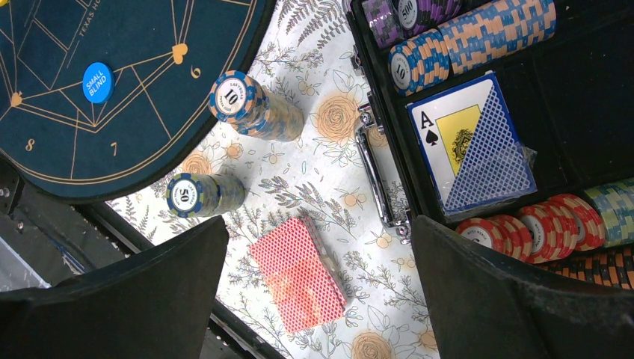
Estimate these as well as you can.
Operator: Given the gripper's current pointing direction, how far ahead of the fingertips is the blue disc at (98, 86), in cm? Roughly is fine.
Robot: 26 centimetres
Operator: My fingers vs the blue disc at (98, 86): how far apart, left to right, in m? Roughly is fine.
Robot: left by 0.27 metres
